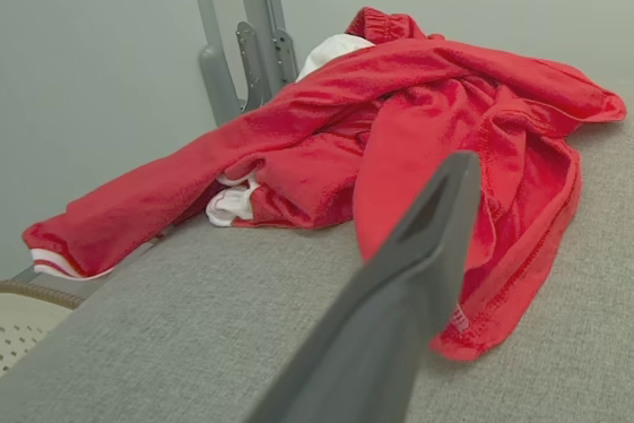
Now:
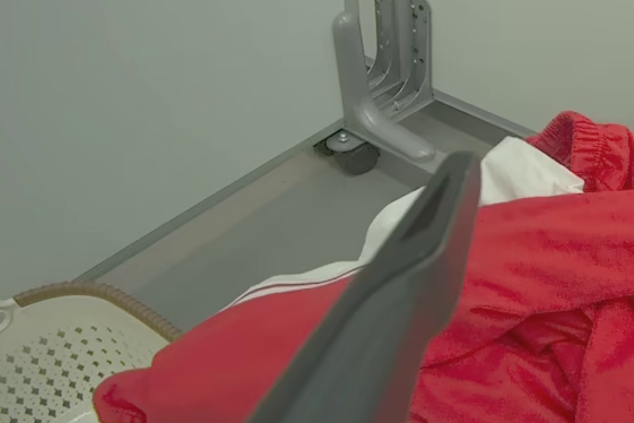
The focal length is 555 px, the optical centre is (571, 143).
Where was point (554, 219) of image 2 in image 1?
[350, 59]
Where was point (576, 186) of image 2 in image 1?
[368, 45]
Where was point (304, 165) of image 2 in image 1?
hidden
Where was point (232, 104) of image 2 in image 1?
[110, 130]
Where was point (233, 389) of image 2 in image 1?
[130, 206]
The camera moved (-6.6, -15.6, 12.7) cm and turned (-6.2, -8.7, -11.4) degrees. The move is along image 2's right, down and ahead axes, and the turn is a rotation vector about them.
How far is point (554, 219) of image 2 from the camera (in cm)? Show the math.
In image 1: (350, 59)
Lens distortion: small
Without the rotation = (350, 59) rotated by (6.2, 8.7, 11.4) degrees = (464, -32)
Disparity in y = -32 - 219 = -251 px
Pixels from centre = -32 - 143 = -175 px
Depth = (focal length × move down - pixels from centre × move ahead) / disparity = (555 × (-15.6) - (-175) × 12.7) / (-251) = (-8658 - (-2222.5)) / (-251) = -6435.5 / (-251) = 25.6 cm
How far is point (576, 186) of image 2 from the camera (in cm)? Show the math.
In image 1: (368, 45)
Lens distortion: small
Without the rotation = (368, 45) rotated by (6.2, 8.7, 11.4) degrees = (483, -43)
Disparity in y = -43 - 186 = -229 px
Pixels from centre = -43 - 143 = -186 px
Depth = (focal length × move down - pixels from centre × move ahead) / disparity = (555 × (-15.6) - (-186) × 12.7) / (-229) = (-8658 - (-2362.2)) / (-229) = -6295.8 / (-229) = 27.5 cm
